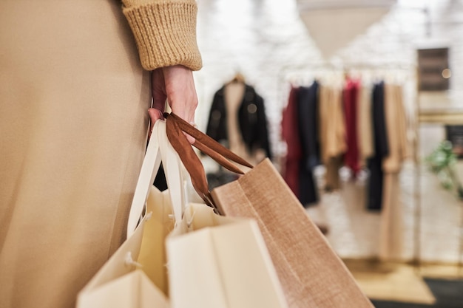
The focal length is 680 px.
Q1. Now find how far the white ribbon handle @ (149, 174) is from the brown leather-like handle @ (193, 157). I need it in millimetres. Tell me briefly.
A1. About 72 mm.

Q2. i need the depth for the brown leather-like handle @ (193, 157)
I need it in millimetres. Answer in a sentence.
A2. It's roughly 1011 mm from the lens.

